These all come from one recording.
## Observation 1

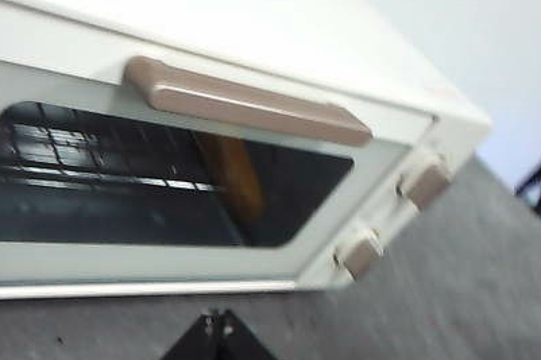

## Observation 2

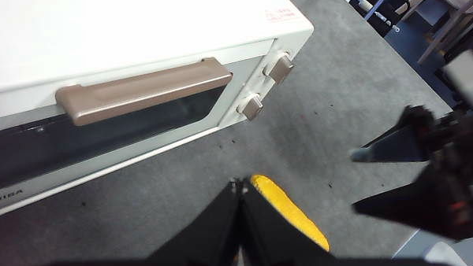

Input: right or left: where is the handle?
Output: left
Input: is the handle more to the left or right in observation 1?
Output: left
